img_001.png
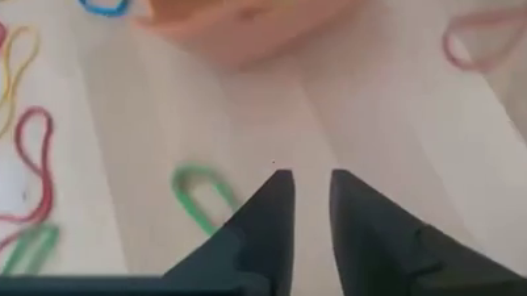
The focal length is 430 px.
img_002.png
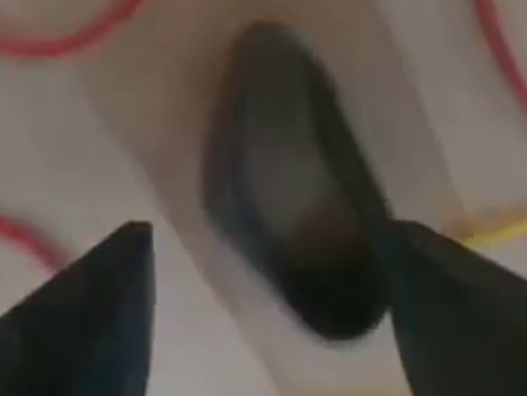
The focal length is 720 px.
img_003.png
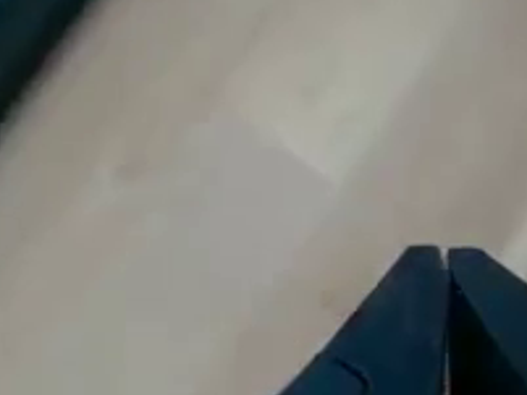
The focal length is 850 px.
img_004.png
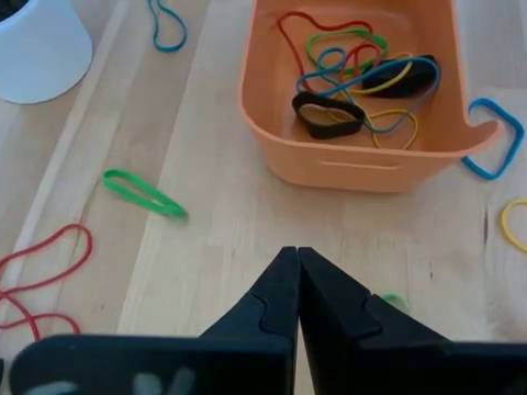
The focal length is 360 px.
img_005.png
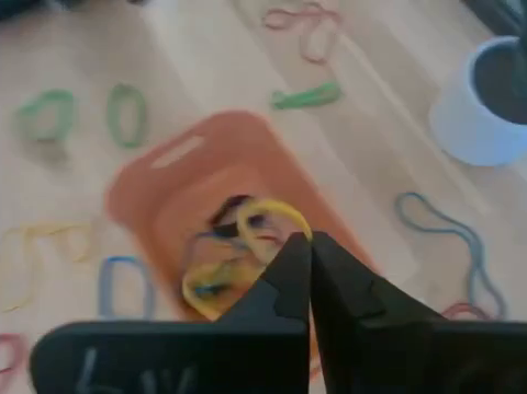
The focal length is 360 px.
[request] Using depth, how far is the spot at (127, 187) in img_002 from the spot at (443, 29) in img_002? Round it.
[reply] Somewhere around 6 centimetres.
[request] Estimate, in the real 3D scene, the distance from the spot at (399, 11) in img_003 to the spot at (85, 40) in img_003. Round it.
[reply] Straight line: 10 centimetres.
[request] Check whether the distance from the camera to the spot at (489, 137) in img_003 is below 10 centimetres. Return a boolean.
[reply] False
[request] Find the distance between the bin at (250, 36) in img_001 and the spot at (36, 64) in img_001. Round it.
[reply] I'd say 19 centimetres.
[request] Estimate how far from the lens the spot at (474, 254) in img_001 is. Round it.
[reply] Somewhere near 7 centimetres.
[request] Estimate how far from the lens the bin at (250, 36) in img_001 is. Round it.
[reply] Around 23 centimetres.
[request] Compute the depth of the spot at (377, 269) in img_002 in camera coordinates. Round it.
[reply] The camera is 12 centimetres from the spot at (377, 269) in img_002.
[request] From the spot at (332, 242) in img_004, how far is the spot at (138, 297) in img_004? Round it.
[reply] Somewhere around 14 centimetres.
